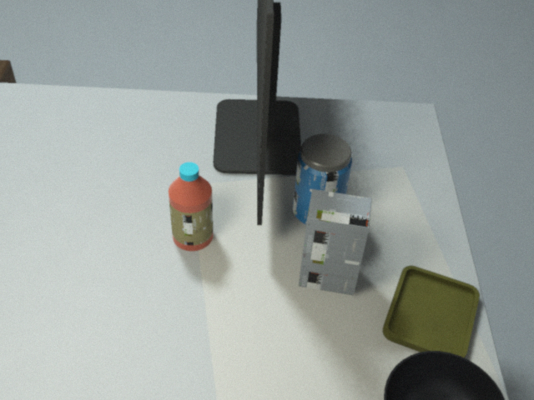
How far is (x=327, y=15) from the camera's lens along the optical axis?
301.4 centimetres

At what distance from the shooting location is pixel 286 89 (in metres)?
2.604

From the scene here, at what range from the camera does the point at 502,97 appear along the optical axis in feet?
8.631

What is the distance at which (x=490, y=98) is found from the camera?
103.13 inches

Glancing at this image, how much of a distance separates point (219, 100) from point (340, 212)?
0.535 meters

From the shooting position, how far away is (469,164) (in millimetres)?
2339

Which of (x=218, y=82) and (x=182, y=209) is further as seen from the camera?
(x=218, y=82)

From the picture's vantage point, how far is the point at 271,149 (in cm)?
126.7

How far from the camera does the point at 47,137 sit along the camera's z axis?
4.192ft

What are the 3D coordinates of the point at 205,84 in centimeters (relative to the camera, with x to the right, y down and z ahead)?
(-24.3, -45.9, 260.4)

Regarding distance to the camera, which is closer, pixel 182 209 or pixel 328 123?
pixel 182 209

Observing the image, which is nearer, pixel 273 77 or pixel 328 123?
pixel 273 77

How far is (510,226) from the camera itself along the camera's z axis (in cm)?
213.7

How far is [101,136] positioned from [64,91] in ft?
0.570

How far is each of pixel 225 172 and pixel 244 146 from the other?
7.8cm

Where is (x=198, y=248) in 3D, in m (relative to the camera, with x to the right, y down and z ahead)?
(-0.115, 0.081, 1.092)

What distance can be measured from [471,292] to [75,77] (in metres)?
1.991
